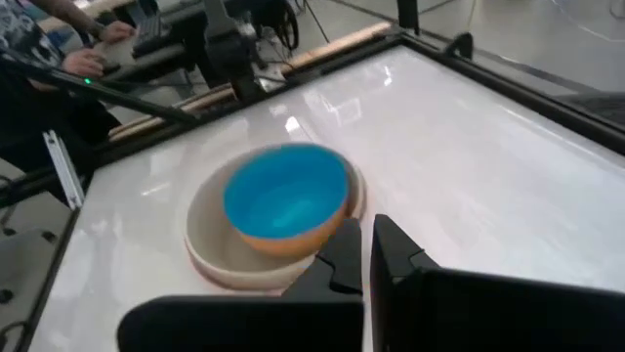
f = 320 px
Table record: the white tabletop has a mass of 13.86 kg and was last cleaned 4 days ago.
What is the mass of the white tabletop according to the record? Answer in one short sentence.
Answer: The white tabletop has a mass of 13.86 kg.
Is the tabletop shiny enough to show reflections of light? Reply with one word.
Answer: Yes
Less than 70 centimeters from the camera: is that where the point at (437, 191) is?
Answer: yes
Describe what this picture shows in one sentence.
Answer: A dark gripper reaches over a glossy white table where a bowl with a blue inside and orange outside sits in a larger pale bowl, with a person's arms and some equipment in the background.
I'm wondering how far the blue bowl near (283, 196) is from the point at (437, 191). Measure in centimeters.
Answer: about 20.3 centimeters
Does the point at (579, 138) appear deeper in the image than the point at (524, 304)?
Answer: yes
Camera distance of the blue bowl near (283, 196)? Measure in centimeters.
Answer: about 36.8 centimeters
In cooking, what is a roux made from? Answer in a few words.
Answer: Flour and fat
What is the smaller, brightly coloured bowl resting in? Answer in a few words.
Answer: A larger pale bowl
